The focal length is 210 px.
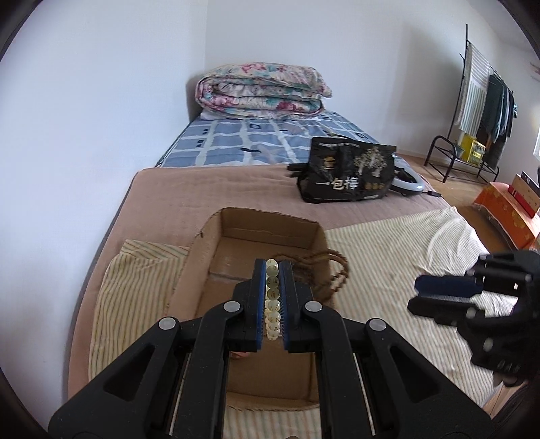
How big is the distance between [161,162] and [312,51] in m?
1.355

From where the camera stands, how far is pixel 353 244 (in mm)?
362

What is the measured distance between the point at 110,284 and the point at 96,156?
247mm

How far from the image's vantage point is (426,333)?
0.708 ft

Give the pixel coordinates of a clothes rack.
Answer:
(483, 101)

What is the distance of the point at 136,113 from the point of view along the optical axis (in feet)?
1.414

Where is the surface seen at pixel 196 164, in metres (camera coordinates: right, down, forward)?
(-0.224, -0.147, 0.591)

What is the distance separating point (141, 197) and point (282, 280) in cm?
44.2

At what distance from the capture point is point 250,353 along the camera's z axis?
205 millimetres

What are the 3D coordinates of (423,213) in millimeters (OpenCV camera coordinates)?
(411, 1, 451)

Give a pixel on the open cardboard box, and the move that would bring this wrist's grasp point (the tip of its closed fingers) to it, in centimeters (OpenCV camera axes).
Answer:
(270, 220), offset (0.0, -2.4, 19.0)

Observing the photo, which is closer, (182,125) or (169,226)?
(169,226)

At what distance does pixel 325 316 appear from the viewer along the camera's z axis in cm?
7.3

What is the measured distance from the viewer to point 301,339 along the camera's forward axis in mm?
66

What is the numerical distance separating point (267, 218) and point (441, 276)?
251mm

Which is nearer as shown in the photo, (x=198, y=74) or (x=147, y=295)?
(x=147, y=295)

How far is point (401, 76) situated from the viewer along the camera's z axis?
1286 millimetres

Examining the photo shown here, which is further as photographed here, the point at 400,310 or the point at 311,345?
the point at 400,310

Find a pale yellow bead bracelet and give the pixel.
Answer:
(272, 294)

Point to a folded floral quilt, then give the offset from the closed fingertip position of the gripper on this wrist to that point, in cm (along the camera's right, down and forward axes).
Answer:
[263,88], offset (-3.6, -68.8, 82.3)

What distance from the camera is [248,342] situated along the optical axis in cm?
6.6
